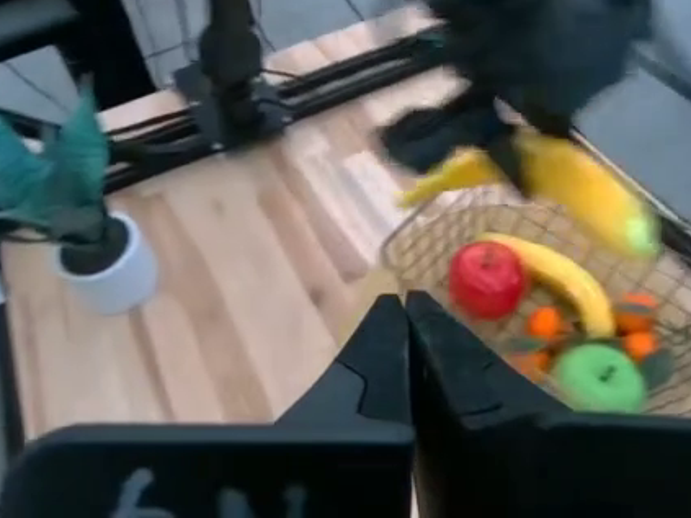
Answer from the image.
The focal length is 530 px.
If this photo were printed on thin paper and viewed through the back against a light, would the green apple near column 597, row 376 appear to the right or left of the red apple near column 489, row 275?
Left

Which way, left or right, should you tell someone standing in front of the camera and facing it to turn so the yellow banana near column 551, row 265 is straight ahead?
Left

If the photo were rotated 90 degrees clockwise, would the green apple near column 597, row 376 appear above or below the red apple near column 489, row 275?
Below

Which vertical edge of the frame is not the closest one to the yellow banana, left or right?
Left

